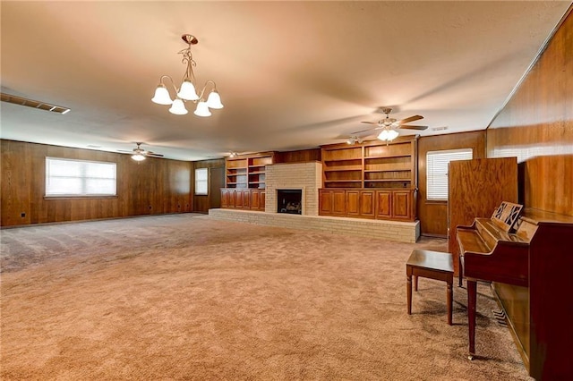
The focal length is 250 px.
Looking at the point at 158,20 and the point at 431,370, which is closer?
the point at 431,370

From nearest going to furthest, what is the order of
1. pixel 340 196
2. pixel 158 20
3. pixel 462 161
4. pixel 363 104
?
pixel 158 20
pixel 462 161
pixel 363 104
pixel 340 196

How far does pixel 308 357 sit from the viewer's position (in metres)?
1.72

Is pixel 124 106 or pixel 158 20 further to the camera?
pixel 124 106

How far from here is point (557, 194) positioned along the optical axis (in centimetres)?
199

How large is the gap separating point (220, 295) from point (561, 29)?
3836 millimetres

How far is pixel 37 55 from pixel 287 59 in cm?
246

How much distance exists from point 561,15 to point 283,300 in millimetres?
3319

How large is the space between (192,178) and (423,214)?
31.9ft

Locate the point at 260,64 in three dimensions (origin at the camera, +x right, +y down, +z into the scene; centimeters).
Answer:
(-28, -133, 261)

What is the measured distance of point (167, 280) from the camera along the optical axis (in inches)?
123

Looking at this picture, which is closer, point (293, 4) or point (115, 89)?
point (293, 4)

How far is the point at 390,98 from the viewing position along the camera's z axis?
3.60 meters

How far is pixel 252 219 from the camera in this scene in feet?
27.5

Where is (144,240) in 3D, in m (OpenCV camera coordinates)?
(-3.17, 1.11, 5.52)

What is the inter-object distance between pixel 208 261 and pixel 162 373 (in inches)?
94.9

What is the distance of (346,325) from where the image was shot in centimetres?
212

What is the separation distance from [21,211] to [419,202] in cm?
1139

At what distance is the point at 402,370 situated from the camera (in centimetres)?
159

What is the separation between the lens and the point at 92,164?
345 inches

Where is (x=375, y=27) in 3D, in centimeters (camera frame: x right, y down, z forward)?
(72, -133, 200)

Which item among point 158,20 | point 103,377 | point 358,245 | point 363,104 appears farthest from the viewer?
point 358,245

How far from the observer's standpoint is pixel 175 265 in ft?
12.3
